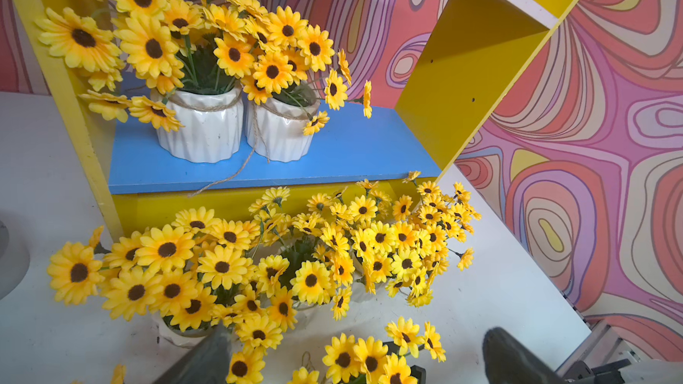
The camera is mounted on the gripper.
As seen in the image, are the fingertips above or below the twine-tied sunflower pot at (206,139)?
below

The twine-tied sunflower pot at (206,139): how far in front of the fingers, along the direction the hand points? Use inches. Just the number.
8.4

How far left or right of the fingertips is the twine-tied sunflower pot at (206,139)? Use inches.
left 6.4

